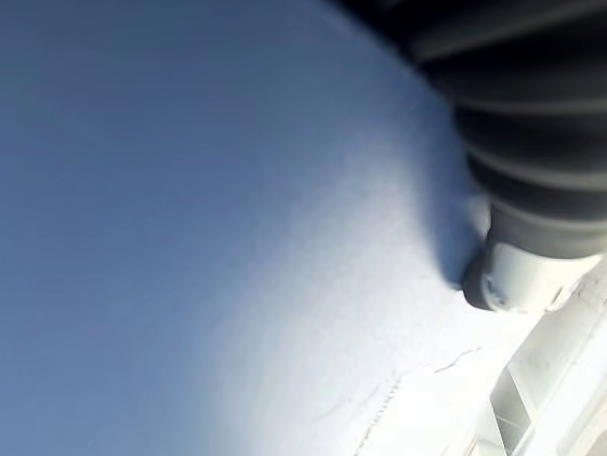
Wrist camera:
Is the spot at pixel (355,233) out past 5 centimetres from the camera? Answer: Yes
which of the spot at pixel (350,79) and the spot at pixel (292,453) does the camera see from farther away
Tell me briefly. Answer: It would be the spot at pixel (292,453).
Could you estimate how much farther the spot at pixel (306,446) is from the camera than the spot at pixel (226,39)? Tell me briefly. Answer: Depth difference is 5.9 centimetres.
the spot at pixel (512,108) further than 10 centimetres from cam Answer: No
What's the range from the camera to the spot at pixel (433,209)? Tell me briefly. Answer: It's 9.7 centimetres away.
